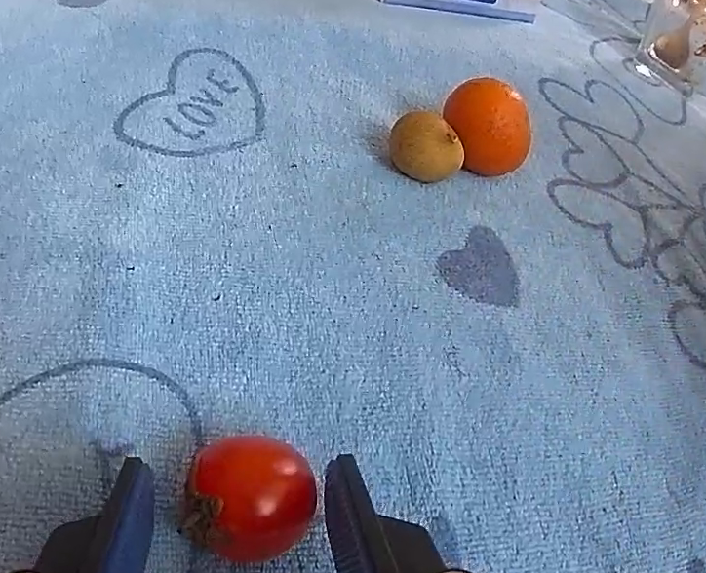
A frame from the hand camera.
Of the spot at pixel (641, 323) and the spot at pixel (641, 96), nearest the camera position is the spot at pixel (641, 323).
The depth of the spot at pixel (206, 119) is 22.3 centimetres.
The picture puts the spot at pixel (264, 152) at a depth of 21.7 centimetres.
The spot at pixel (267, 330) sits 16.1 centimetres from the camera.
